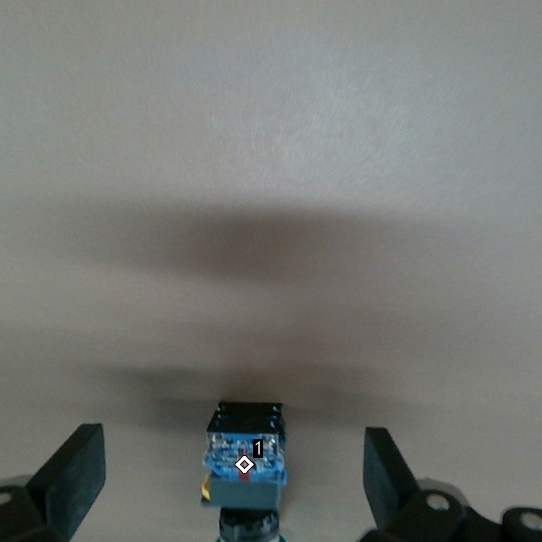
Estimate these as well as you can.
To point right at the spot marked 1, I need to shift 1 mm right and 27 mm down.
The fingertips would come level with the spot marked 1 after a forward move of 29 mm.
